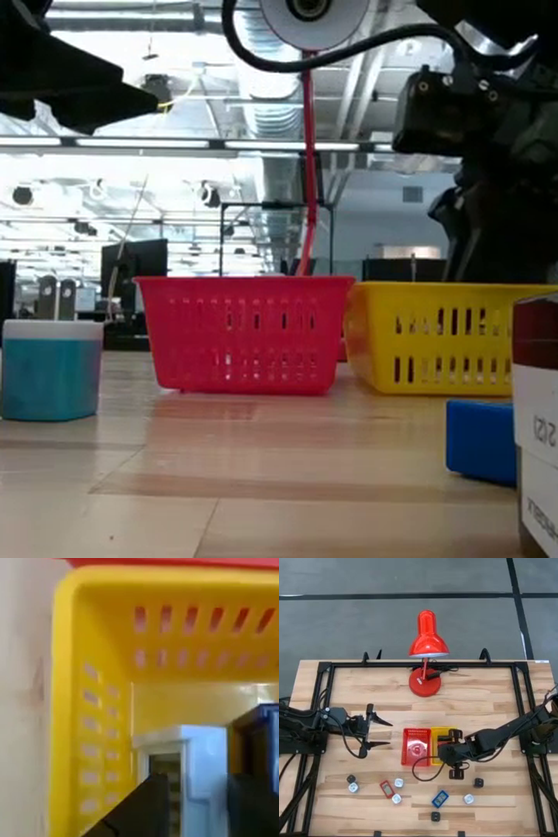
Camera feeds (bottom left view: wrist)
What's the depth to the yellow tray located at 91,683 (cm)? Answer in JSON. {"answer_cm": 11}
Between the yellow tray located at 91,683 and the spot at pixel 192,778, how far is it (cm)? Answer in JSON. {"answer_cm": 4}
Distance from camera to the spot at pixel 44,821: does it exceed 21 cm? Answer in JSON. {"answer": false}
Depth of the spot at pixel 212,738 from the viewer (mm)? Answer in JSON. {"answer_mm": 103}
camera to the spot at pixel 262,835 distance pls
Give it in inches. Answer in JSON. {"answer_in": 3}
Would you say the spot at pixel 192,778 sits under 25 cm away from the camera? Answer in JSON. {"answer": true}
